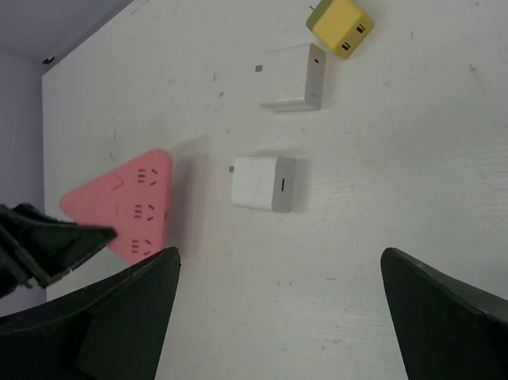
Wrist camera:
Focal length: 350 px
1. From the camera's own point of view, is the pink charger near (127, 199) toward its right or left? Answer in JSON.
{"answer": "left"}
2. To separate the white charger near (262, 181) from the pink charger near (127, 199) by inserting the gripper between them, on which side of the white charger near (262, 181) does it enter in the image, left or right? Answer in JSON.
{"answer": "left"}
